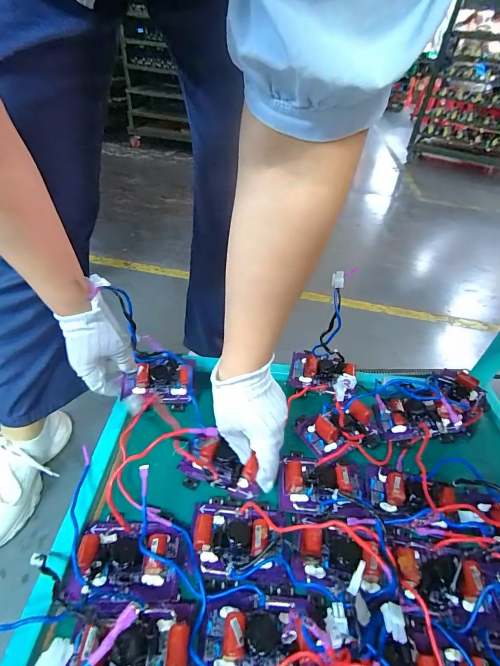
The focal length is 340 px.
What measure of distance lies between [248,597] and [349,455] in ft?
0.637

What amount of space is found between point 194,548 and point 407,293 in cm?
171.1

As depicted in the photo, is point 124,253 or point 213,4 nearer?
point 213,4

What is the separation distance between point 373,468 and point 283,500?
121 millimetres

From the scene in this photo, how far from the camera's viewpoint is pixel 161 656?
0.897ft

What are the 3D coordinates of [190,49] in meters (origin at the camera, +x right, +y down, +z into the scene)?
(-0.071, -0.342, 0.413)

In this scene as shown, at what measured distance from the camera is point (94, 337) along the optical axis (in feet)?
1.342

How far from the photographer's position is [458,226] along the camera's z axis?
184.4 cm

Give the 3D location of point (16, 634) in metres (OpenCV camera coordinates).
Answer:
(-0.184, 0.238, 0.270)

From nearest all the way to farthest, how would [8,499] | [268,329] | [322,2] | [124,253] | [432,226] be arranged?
[322,2]
[268,329]
[8,499]
[124,253]
[432,226]

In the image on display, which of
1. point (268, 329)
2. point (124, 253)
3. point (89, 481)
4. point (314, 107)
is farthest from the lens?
point (124, 253)

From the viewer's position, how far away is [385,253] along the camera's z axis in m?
1.864

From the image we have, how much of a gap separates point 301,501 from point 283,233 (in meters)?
0.291

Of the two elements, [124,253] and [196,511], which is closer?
[196,511]

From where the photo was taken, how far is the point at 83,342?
1.342 ft

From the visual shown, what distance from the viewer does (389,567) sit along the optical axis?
0.281 metres

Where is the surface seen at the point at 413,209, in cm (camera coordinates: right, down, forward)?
(91.0, -69.0, 190.4)

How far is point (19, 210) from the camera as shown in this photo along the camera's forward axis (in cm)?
32.5

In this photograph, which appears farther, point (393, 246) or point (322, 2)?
point (393, 246)

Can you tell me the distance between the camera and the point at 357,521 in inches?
14.24

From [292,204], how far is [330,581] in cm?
34.0

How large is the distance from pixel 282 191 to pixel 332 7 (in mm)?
101

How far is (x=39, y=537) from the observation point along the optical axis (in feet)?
1.739
